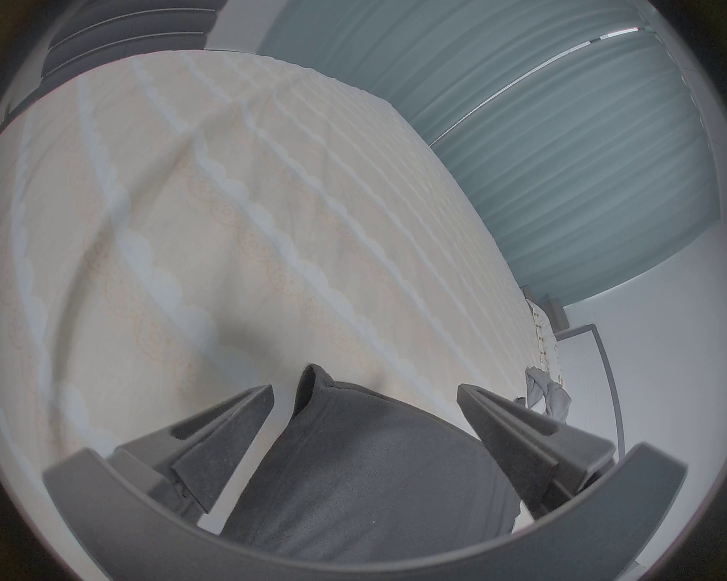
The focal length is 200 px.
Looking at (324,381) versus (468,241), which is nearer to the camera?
(324,381)

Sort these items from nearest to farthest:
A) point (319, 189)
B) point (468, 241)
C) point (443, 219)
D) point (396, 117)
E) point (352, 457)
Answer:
point (352, 457), point (319, 189), point (443, 219), point (468, 241), point (396, 117)

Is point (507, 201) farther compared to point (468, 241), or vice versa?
point (507, 201)

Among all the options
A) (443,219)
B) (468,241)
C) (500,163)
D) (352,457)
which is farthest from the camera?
(500,163)

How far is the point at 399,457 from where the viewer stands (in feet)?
0.380

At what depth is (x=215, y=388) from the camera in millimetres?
78

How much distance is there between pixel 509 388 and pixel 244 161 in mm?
560

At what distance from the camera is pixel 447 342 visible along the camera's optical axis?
0.756 feet

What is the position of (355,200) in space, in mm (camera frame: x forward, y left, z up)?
(213, 8, 101)

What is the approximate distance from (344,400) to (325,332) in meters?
0.046

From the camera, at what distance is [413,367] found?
175mm

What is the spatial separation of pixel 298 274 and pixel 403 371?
0.118 meters

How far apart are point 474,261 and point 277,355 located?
493 millimetres

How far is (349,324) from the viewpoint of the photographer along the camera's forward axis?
14.7 centimetres

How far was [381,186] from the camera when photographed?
27.2 centimetres

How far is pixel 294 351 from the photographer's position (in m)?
0.113

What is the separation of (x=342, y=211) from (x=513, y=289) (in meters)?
0.966

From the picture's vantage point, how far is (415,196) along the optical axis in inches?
13.67

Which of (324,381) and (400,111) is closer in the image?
(324,381)

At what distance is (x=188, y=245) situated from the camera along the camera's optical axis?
90mm

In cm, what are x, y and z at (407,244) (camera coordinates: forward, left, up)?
(25.0, -5.6, 5.9)

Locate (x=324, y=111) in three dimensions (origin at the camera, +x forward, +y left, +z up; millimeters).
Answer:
(265, 65, 304)

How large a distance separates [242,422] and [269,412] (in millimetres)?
27
